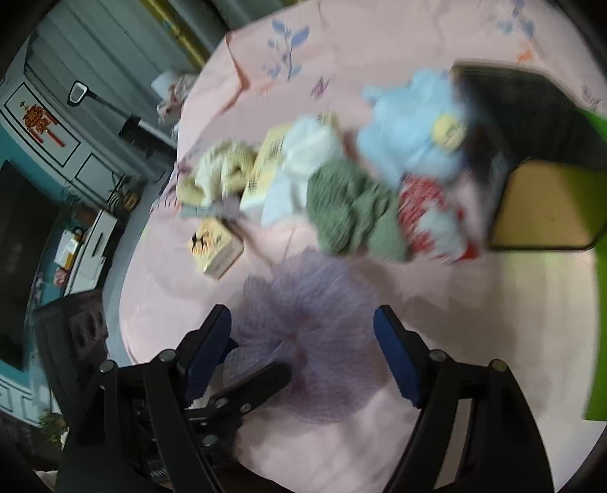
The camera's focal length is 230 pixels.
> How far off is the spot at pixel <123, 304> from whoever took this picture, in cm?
32.6 cm.
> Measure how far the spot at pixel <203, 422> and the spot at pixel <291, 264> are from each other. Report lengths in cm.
14.1 cm.
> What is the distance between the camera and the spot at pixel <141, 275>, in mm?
333 mm.
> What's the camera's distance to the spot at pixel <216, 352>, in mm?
90 mm.
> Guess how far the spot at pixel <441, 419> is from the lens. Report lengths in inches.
1.7 in.
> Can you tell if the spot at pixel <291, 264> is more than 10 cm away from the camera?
Yep.
